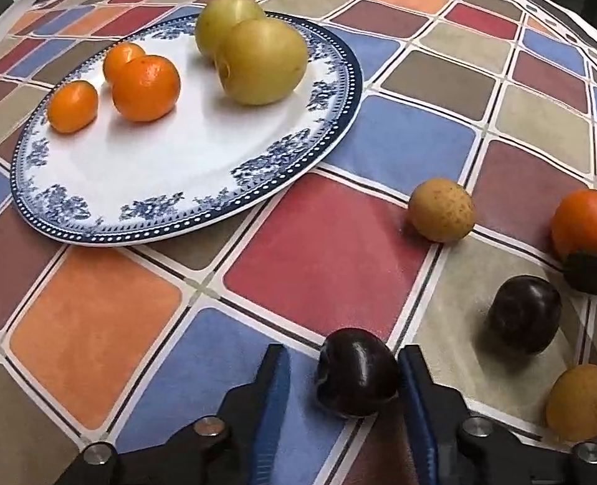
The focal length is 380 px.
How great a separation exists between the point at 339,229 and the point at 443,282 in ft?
0.16

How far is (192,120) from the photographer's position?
0.20 meters

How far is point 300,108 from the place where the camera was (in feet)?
0.64

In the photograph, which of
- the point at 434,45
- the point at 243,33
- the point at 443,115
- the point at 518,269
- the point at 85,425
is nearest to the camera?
the point at 85,425

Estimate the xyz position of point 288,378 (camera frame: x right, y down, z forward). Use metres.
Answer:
(-0.004, 0.043, 0.117)

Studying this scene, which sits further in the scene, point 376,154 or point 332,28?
point 332,28

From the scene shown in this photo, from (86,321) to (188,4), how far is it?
321 millimetres

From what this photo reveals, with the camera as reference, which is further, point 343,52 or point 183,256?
point 343,52

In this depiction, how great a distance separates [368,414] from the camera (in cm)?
10.8

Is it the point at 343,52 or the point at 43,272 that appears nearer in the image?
the point at 43,272

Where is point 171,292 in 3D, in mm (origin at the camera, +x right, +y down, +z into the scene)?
(-51, 19, 146)

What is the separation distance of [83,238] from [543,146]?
24.5 cm

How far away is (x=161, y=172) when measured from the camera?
0.582ft

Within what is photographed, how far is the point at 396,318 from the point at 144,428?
10.0 cm

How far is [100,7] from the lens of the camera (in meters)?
0.36

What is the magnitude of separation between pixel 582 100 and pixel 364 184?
21.1 cm

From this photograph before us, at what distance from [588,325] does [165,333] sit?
0.17 m

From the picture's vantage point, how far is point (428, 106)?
0.20 metres

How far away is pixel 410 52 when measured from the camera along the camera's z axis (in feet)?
0.80

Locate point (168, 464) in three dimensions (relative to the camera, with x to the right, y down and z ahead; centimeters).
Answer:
(-2.8, 4.5, 6.7)

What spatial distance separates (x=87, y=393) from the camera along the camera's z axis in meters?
0.12

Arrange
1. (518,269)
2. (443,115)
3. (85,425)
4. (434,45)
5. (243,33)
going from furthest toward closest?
(434,45)
(443,115)
(243,33)
(518,269)
(85,425)

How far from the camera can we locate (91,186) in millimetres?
174
